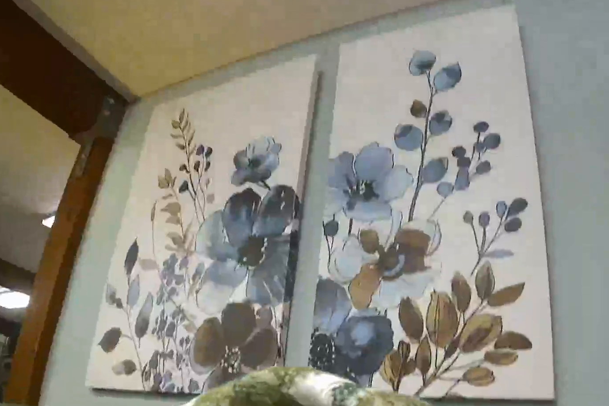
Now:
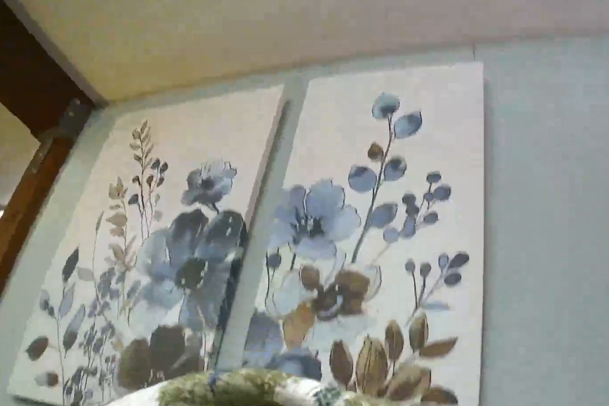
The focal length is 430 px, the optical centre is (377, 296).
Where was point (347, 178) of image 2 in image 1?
[394, 139]
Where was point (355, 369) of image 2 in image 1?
[425, 323]
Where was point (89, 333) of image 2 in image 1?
[160, 319]
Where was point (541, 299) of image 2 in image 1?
[603, 236]
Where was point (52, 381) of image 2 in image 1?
[130, 369]
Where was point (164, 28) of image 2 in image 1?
[189, 15]
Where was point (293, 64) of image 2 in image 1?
[321, 33]
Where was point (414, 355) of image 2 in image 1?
[482, 304]
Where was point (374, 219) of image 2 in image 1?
[426, 175]
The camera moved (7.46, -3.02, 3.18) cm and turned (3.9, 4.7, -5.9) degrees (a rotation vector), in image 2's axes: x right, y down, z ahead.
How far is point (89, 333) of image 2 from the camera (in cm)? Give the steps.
In image 1: (160, 319)
Lens distortion: too large to triangulate
Depth ~ 128.1 cm
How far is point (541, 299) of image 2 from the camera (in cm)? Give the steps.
In image 1: (603, 236)
Lens distortion: too large to triangulate
Depth ~ 103.3 cm
